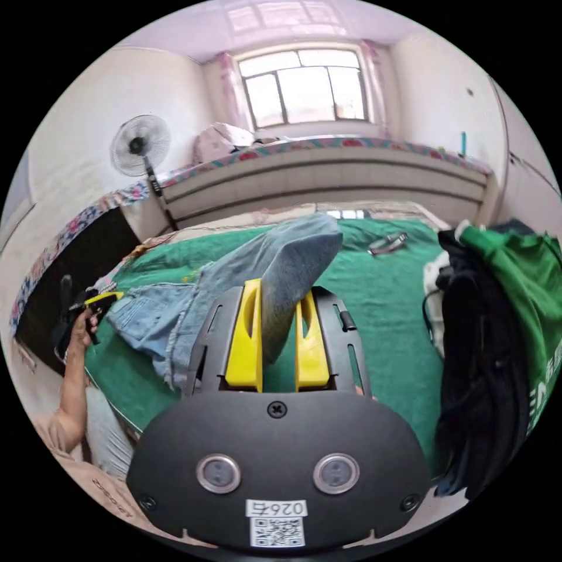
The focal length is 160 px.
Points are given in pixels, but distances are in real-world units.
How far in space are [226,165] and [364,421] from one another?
5.121 ft

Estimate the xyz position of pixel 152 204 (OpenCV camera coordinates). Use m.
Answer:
(-1.288, -0.789, 1.212)

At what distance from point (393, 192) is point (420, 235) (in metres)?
1.032

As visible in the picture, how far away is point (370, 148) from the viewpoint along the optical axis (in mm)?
883

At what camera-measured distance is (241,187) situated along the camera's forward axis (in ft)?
4.089

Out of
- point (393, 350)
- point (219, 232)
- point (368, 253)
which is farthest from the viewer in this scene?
point (219, 232)

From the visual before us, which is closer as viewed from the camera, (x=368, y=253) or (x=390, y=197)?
(x=368, y=253)

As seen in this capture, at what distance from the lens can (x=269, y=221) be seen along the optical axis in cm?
70.4

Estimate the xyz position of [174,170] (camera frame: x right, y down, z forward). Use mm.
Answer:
(-1351, -1430, 1500)

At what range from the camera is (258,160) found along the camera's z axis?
1.075m

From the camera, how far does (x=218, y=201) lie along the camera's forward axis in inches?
52.73

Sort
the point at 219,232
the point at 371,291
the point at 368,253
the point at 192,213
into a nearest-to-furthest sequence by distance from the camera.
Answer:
the point at 371,291, the point at 368,253, the point at 219,232, the point at 192,213

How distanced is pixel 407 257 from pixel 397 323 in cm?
23.4

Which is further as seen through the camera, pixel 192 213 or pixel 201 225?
pixel 192 213

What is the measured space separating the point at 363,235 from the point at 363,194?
39.58 inches

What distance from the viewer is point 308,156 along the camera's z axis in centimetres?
101.8

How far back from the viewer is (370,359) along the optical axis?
0.814 ft

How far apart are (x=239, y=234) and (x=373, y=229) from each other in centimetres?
50.1

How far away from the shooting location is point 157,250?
738mm

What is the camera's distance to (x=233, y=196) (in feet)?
4.297

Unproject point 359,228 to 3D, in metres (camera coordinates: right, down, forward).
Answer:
(0.260, -0.188, 0.501)

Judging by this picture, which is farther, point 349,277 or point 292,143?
point 292,143

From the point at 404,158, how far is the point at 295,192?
3.223ft
